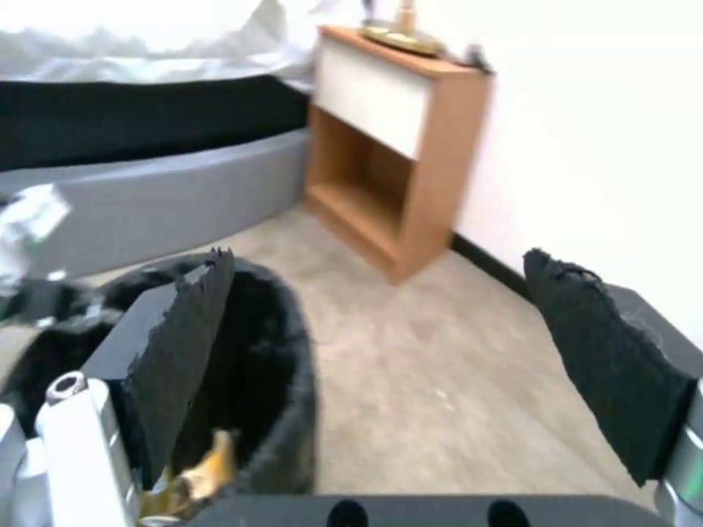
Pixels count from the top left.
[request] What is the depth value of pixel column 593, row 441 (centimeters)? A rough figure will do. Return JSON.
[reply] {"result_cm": 74}
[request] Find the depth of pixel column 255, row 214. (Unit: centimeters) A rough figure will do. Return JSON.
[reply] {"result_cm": 105}
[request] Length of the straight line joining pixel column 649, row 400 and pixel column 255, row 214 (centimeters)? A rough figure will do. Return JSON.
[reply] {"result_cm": 104}
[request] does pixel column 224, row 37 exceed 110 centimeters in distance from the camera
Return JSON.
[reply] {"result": false}
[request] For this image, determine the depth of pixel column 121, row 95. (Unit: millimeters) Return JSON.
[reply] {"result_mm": 743}
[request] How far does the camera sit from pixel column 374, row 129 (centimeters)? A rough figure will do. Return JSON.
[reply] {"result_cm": 93}
